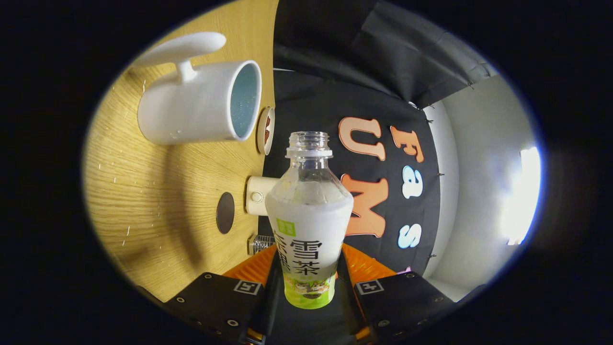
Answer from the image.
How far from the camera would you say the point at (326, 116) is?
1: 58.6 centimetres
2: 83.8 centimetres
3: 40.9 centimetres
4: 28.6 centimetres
2
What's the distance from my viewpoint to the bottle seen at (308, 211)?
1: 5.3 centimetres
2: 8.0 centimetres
2
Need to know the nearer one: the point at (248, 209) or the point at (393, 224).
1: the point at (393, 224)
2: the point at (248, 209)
2
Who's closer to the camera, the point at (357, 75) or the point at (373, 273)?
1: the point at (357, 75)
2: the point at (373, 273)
2
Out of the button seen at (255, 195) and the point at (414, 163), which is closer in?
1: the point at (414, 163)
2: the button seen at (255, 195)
2
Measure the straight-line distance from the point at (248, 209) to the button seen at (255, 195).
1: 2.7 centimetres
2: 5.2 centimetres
2
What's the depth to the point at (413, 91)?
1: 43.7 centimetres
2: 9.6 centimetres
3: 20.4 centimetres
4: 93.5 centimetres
4
